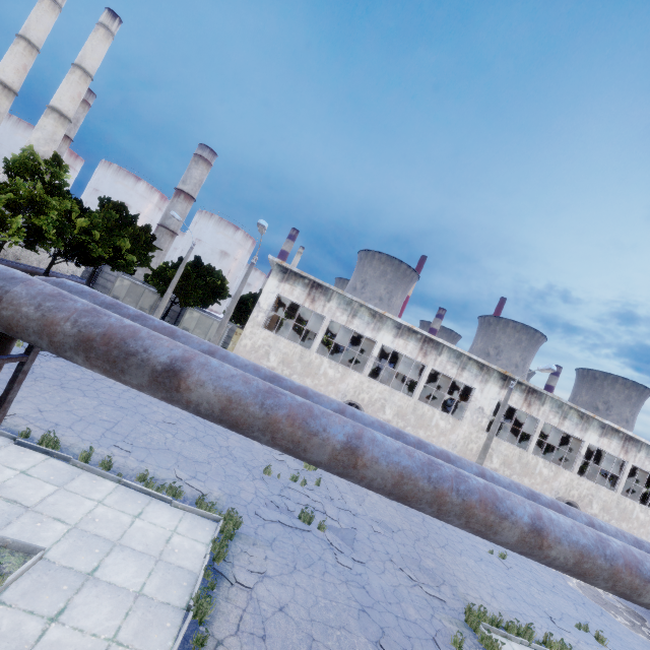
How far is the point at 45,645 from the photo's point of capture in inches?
198

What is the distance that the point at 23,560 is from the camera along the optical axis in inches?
240

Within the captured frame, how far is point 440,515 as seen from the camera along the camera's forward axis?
11.1ft

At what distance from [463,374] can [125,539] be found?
870 inches

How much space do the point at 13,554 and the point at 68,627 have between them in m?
1.90

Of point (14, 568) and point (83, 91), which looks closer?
point (14, 568)

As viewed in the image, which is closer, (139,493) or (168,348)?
(168,348)

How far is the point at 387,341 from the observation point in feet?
76.4

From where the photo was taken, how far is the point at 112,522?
7852mm

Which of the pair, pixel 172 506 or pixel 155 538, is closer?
pixel 155 538

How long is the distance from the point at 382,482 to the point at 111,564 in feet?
23.1

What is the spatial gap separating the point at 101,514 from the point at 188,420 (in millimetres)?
7880

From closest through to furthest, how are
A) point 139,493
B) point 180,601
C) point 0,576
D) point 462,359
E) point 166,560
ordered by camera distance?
point 0,576, point 180,601, point 166,560, point 139,493, point 462,359

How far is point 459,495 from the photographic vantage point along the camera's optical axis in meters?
3.36

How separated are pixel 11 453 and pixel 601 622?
79.5 feet

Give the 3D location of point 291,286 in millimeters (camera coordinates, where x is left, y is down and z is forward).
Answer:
(2292, -2644, 22562)

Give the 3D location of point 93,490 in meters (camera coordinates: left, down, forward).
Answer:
(6.12, 4.37, 8.60)

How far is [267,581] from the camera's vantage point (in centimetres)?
827

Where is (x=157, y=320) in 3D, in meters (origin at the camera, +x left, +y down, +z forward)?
(2.17, -0.06, 4.22)

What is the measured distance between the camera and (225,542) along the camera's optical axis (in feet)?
28.3

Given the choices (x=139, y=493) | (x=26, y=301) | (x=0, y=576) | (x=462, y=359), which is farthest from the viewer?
(x=462, y=359)

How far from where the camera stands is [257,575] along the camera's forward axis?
8.32 m

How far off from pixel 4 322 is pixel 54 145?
53767mm
